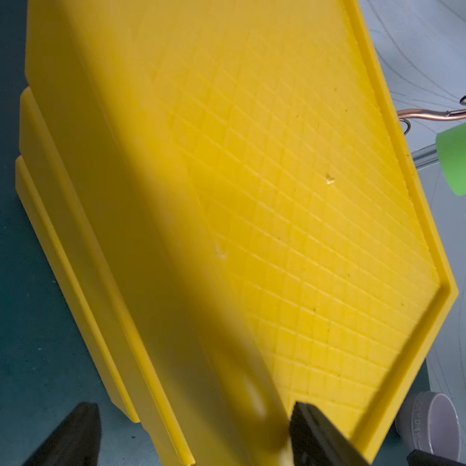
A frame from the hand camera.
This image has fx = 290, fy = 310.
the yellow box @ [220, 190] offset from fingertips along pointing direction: 0.036 m.
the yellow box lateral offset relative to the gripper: Right: 0.007 m.
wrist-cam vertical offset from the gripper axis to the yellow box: Up: 0.061 m.
